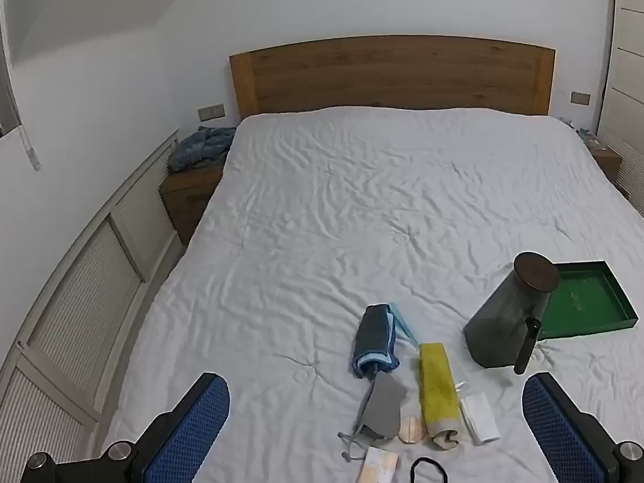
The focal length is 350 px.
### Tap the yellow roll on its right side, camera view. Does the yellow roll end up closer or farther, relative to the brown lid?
farther

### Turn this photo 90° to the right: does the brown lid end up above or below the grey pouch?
below

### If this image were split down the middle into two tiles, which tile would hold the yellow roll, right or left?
right

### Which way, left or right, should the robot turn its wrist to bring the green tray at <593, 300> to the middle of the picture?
right

